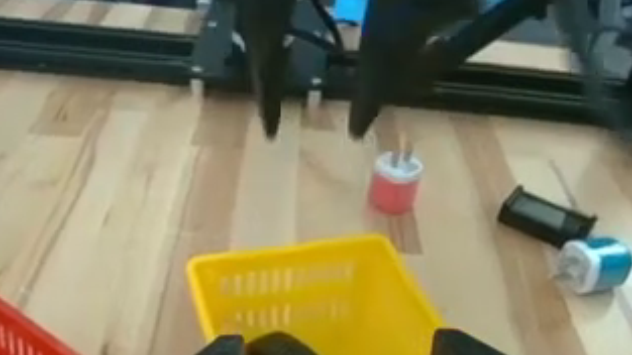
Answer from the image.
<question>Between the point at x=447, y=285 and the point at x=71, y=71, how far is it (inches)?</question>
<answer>15.9 in</answer>
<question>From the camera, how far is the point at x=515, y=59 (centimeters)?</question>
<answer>72.6 cm</answer>
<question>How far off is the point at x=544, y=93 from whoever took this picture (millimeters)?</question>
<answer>648 mm</answer>
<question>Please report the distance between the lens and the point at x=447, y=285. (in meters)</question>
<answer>0.427 m</answer>
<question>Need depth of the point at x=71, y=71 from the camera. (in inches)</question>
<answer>24.1 in</answer>
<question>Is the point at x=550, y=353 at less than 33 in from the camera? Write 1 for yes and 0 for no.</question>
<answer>1</answer>
